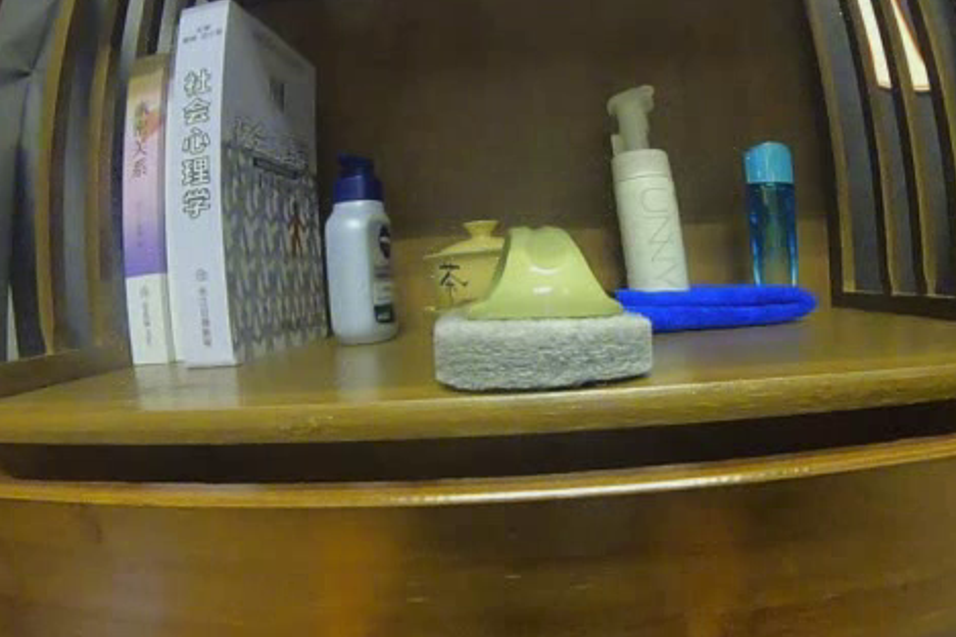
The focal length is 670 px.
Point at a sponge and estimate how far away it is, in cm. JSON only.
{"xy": [528, 354], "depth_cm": 20.5}
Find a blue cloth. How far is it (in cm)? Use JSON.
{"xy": [699, 307], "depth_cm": 37.3}
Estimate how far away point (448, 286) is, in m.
0.430
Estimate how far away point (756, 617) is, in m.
0.143
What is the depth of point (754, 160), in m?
0.425
